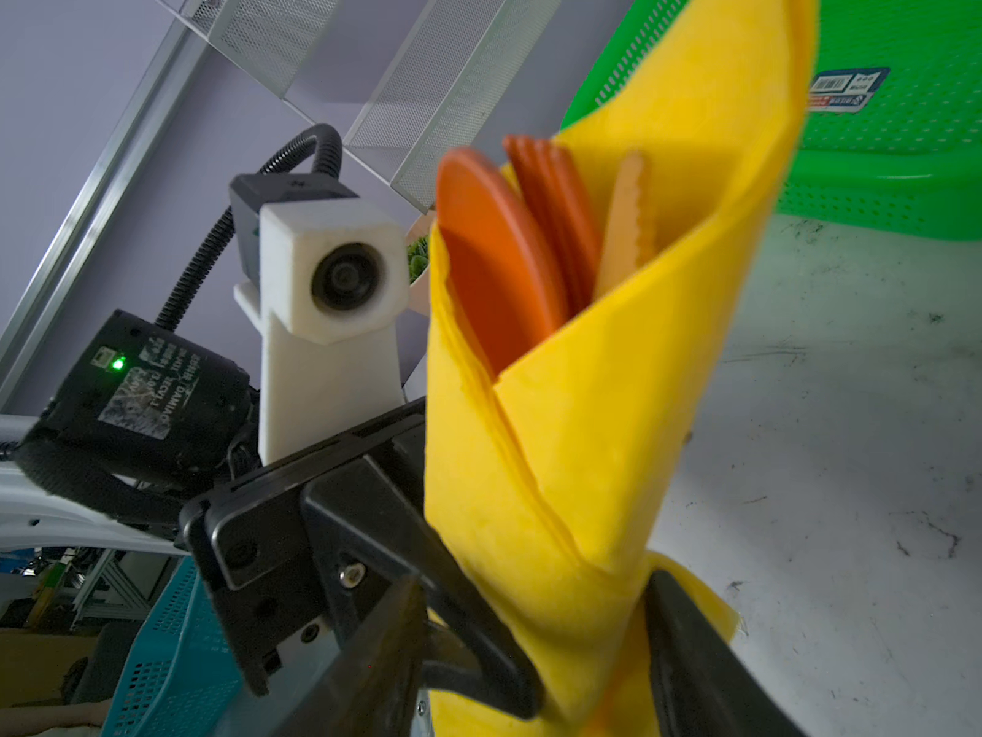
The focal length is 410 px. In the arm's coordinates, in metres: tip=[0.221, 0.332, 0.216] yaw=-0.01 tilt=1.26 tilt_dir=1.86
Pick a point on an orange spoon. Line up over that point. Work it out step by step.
Orange spoon: at (492, 218)
Spot straight below the gripper: (523, 592)
Gap right in the picture ≈ 0.044 m (measured parallel to the ground, though from here the point appears left of the landing spot)
Gap up in the picture ≈ 0.034 m
Picture right, in the arm's axes = (cos(yaw), sin(yaw)) = (cos(-0.01), sin(-0.01)) = (1.000, -0.010)
Picture up, in the arm's axes = (-sin(yaw), cos(yaw)) = (0.010, 1.000)
Move = gap right × picture right + gap up × picture up = 0.044 × (1.000, -0.010) + 0.034 × (0.010, 1.000) = (0.044, 0.034) m
New position = tip + move = (0.221, 0.332) + (0.044, 0.034) = (0.265, 0.366) m
Length of the move = √(0.044² + 0.034²) = 0.056 m
Lined up before the move (within 0.02 m)? 0.056 ≥ 0.02, so no
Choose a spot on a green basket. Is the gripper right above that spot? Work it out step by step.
Green basket: at (909, 159)
Spot straight below the gripper: (523, 592)
Gap right in the picture ≈ 0.134 m
Gap up in the picture ≈ 0.148 m
Picture right, in the arm's axes = (cos(yaw), sin(yaw)) = (cos(-0.01), sin(-0.01)) = (1.000, -0.010)
Picture up, in the arm's axes = (-sin(yaw), cos(yaw)) = (0.010, 1.000)
Move = gap right × picture right + gap up × picture up = 0.134 × (1.000, -0.010) + 0.148 × (0.010, 1.000) = (0.135, 0.147) m
New position = tip + move = (0.221, 0.332) + (0.135, 0.147) = (0.356, 0.479) m
Length of the move = √(0.135² + 0.147²) = 0.200 m
Lined up (within 0.02 m)? 0.200 ≥ 0.02, so no
